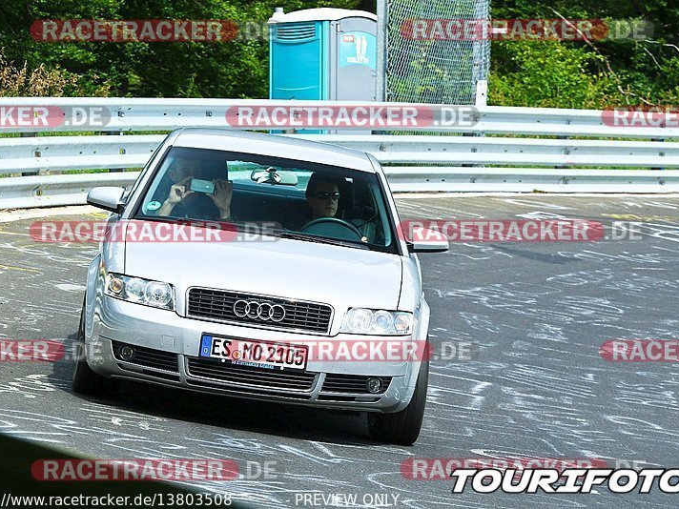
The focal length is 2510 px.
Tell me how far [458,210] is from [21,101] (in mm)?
8491

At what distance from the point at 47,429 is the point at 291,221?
3.26 metres

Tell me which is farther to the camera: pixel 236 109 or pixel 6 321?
pixel 236 109

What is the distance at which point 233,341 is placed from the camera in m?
11.9

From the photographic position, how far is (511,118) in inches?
1551

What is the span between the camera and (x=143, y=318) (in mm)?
12011

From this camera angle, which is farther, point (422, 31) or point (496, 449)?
point (422, 31)

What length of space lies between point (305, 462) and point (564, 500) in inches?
47.0

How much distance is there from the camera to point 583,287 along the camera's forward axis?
24.9m

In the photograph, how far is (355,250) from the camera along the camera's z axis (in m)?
13.8

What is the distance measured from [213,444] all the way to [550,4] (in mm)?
63665

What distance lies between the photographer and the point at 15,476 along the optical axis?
488cm

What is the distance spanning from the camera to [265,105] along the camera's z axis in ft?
110

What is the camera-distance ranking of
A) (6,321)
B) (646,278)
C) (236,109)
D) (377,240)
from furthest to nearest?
(236,109), (646,278), (6,321), (377,240)

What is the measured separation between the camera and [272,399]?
12.3m

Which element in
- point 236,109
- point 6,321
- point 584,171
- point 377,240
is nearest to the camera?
point 377,240

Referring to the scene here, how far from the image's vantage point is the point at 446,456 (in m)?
12.7

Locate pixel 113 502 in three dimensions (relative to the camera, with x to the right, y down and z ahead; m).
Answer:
(-0.44, 0.49, 4.91)

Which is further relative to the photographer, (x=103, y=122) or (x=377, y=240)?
(x=103, y=122)

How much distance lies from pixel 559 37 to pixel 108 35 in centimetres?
1438

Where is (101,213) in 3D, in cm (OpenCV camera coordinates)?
(-270, -46, 2848)

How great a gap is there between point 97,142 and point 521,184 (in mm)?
11104

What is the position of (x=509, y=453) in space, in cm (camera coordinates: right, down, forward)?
(89, 103, 1306)
